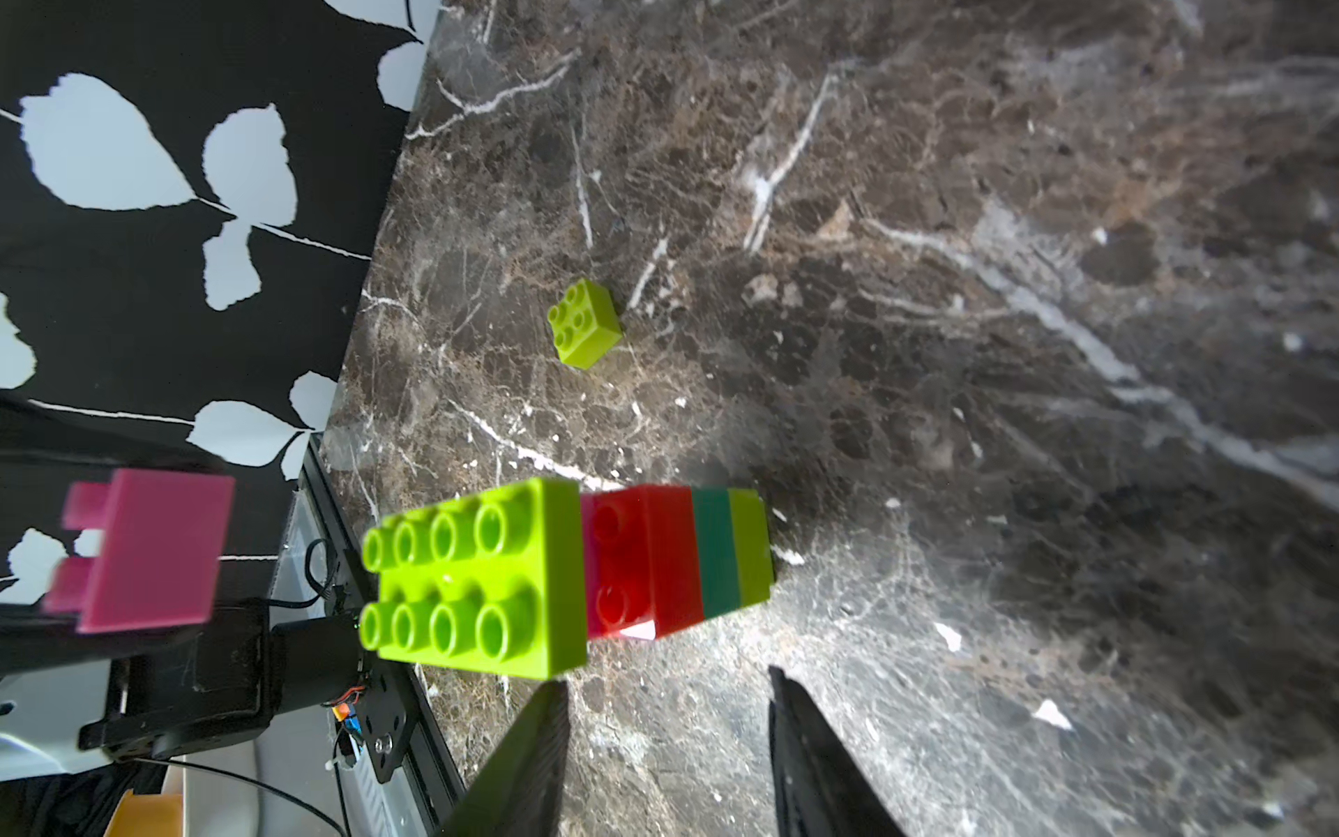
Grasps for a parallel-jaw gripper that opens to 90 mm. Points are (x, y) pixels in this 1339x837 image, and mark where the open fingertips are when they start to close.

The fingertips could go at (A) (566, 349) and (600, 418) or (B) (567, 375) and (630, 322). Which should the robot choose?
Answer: B

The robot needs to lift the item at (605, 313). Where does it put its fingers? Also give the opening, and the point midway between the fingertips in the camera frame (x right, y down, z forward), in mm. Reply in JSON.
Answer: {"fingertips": [[567, 280], [630, 372]], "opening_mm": 81, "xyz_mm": [-37, -56, 259]}

